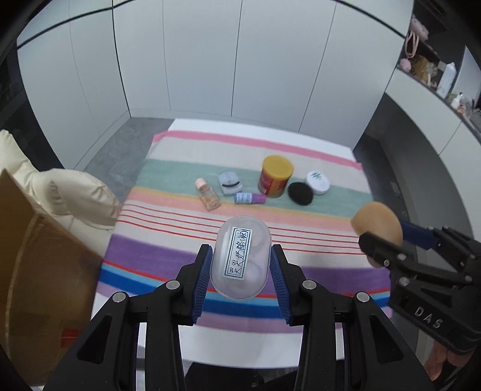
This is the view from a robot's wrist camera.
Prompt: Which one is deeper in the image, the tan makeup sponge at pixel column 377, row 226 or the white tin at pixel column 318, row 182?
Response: the white tin

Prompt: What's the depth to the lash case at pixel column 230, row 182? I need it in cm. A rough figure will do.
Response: about 35 centimetres

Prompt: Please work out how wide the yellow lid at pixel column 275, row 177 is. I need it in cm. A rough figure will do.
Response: about 6 centimetres

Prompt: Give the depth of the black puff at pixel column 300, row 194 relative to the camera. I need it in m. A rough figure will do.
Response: about 0.36 metres

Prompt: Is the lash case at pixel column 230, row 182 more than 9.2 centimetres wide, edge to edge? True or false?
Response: false

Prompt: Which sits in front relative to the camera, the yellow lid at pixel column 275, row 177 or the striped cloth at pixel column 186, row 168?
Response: the yellow lid

